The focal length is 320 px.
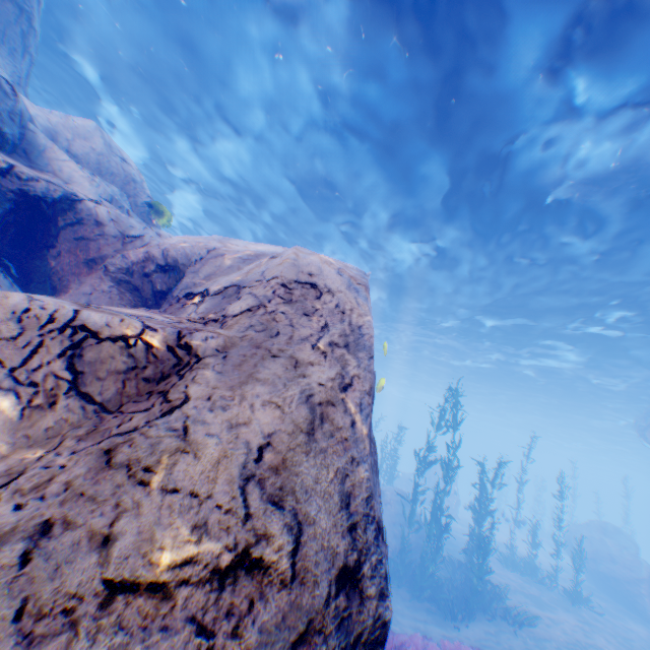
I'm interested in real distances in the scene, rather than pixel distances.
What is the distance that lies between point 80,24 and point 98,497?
584 inches

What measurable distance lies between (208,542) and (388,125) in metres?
11.2

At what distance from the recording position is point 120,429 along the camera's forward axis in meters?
1.92

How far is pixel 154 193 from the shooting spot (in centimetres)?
1873

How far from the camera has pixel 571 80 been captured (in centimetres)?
734

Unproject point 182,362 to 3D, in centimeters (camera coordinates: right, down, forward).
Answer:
(-106, 28, 242)

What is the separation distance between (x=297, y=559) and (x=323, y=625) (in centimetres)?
35

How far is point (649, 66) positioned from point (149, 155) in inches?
692

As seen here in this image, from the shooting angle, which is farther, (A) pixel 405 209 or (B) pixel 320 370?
(A) pixel 405 209

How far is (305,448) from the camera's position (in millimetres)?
2025

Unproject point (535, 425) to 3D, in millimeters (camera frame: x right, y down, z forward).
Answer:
(29018, 13775, 44750)

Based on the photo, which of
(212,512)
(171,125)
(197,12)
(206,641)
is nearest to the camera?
(206,641)

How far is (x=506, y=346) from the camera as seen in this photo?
22.7 meters

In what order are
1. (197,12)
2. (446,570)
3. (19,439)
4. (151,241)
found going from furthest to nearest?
(446,570)
(197,12)
(151,241)
(19,439)

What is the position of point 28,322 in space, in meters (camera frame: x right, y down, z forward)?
(-2.00, -0.02, 2.19)

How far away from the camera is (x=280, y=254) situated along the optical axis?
12.4 feet

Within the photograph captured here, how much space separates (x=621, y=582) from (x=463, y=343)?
50.6 ft

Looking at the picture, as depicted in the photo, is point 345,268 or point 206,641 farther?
point 345,268

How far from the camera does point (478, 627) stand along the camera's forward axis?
11.2m

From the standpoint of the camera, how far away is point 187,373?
2.32 m

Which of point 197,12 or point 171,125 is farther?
point 171,125

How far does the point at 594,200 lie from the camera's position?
9938 mm

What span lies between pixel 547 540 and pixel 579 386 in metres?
18.0
